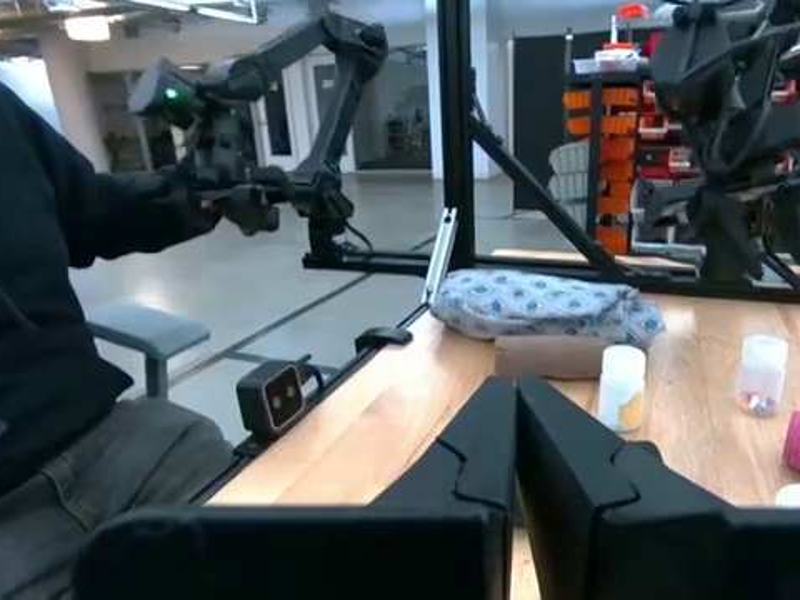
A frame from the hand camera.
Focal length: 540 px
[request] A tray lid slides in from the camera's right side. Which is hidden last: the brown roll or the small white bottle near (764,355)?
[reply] the brown roll
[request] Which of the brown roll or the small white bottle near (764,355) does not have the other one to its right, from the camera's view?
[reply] the small white bottle
